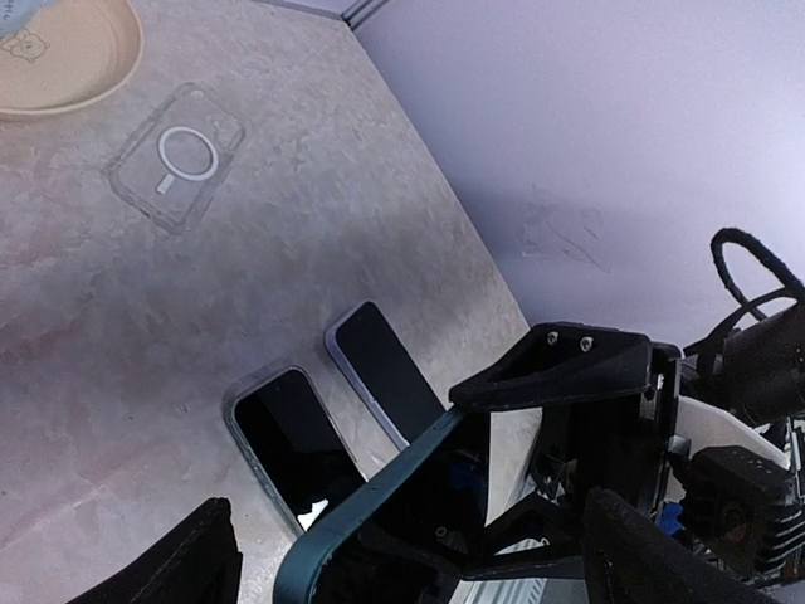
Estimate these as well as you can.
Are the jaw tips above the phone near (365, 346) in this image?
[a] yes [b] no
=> b
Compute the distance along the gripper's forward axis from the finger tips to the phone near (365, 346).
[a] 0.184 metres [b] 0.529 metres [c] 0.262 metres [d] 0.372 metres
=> c
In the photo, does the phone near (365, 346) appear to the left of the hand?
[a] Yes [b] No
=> a
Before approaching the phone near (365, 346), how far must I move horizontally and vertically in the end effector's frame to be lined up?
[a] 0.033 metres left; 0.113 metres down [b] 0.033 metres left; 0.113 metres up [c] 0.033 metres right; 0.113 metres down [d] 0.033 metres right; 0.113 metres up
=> a
